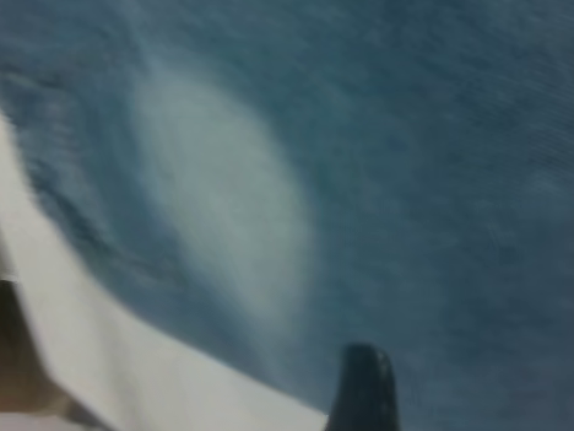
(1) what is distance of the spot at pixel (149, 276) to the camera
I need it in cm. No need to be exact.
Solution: 36 cm.
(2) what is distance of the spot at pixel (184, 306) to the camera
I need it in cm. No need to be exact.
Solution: 33 cm.
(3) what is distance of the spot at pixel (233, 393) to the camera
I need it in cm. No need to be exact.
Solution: 35 cm.
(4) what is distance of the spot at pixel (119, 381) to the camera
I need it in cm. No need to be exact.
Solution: 54 cm.
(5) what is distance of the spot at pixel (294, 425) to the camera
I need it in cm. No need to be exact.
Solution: 31 cm.
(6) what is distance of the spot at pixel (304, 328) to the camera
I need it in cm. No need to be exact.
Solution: 25 cm.
